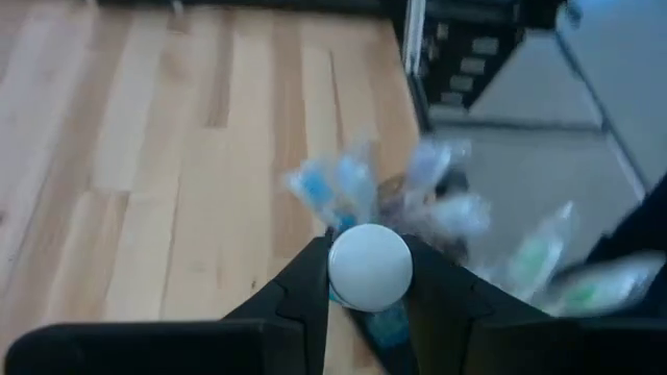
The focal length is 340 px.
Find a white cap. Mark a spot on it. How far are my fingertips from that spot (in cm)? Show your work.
Where the fingertips would meet: at (367, 249), depth ≈ 11.0 cm
White cap: at (369, 254), depth ≈ 9.0 cm
Ahead = object depth − fingertip depth = 9.0 − 11.0 = -2.0 cm
Right of the fingertips ≈ -0.1 cm
Down from the fingertips ≈ -0.2 cm
Straight-line distance = √(ahead² + right² + down²) = √((-2.0)² + (-0.1)² + (-0.2)²) = 2.0 cm
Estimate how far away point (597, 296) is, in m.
0.14
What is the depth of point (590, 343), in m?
0.04
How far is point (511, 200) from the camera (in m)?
1.41
